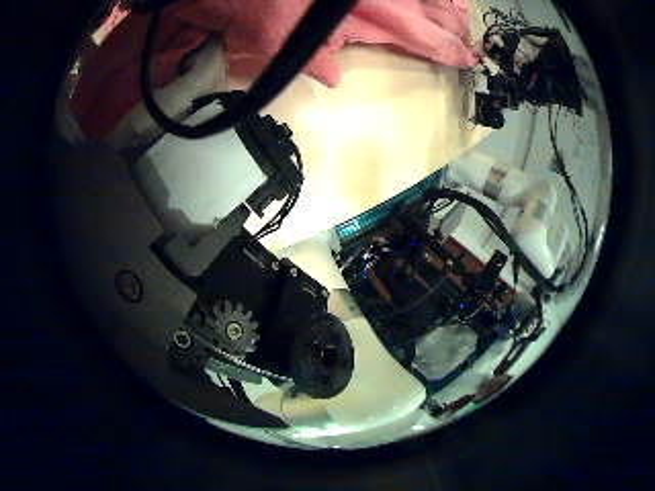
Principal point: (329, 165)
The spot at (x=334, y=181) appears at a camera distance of 18.9 centimeters.
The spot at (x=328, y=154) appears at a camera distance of 17.2 centimeters.
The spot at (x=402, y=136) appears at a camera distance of 20.4 centimeters.
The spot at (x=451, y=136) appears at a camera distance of 25.6 centimeters.
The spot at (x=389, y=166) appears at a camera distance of 21.7 centimeters.
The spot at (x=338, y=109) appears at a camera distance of 15.7 centimeters.
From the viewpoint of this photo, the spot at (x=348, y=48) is 13.5 centimeters away.
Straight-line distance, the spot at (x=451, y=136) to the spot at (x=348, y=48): 26.2 centimeters.
